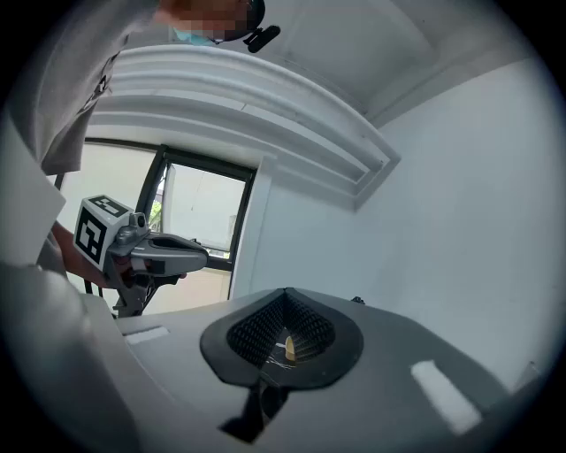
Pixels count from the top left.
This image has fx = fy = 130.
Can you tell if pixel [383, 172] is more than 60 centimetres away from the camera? Yes
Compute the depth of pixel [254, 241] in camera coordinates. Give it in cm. About 88.5 centimetres.
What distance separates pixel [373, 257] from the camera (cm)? Estimated at 100.5 centimetres.
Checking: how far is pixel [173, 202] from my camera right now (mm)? Its depth is about 1119 millimetres.
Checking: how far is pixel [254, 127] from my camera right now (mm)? That's 941 millimetres.
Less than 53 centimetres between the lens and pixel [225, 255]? No
